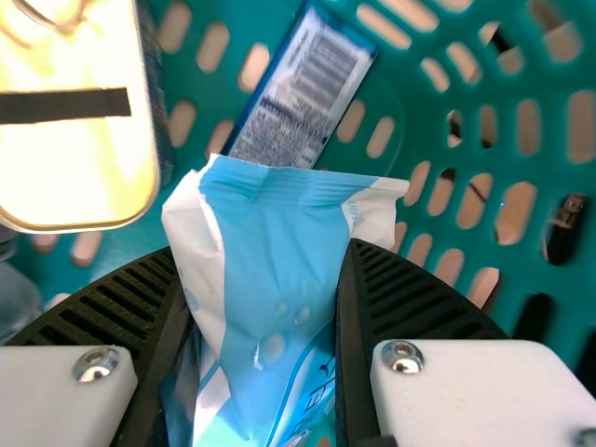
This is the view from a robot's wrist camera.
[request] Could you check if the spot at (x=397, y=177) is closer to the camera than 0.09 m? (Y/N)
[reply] N.
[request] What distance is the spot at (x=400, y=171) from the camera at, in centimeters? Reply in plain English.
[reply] From where the picture was taken, the spot at (x=400, y=171) is about 17.6 cm away.
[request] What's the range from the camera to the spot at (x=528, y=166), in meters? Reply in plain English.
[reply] The camera is separated from the spot at (x=528, y=166) by 0.116 m.
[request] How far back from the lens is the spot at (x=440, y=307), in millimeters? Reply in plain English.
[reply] The range from the camera to the spot at (x=440, y=307) is 87 mm.
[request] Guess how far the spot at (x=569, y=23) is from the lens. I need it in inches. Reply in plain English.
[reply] Measured from the camera, the spot at (x=569, y=23) is 3.7 in away.
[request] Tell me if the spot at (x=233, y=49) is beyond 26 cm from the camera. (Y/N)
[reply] N.
